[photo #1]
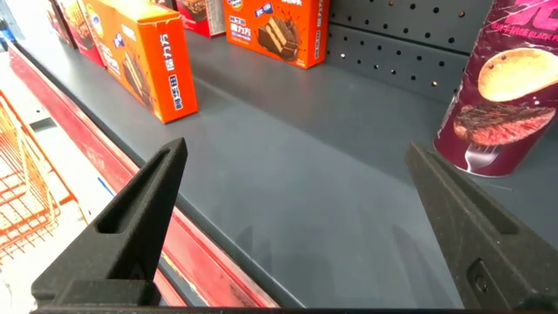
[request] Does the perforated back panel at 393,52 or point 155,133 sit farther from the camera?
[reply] The perforated back panel at 393,52
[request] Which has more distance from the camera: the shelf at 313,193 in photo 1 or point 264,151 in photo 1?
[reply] Point 264,151 in photo 1
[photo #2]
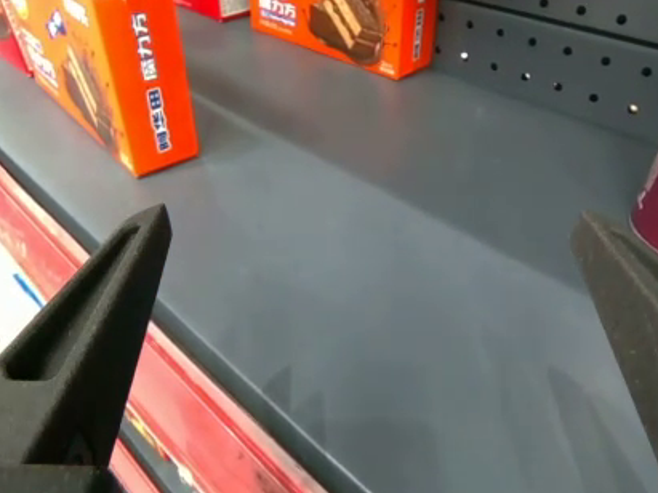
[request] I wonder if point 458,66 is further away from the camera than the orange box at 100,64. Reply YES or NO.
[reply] YES
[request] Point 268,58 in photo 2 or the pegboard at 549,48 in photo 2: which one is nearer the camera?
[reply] The pegboard at 549,48 in photo 2
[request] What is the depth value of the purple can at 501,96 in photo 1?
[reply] 0.210 m
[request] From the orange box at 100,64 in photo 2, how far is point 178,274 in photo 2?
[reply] 0.131 m
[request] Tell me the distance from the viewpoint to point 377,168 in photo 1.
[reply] 0.245 m
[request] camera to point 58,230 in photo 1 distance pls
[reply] 1.118 m
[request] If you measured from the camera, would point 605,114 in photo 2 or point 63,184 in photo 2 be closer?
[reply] Point 63,184 in photo 2
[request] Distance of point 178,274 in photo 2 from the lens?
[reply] 0.245 m
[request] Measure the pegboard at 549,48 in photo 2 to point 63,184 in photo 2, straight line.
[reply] 0.351 m
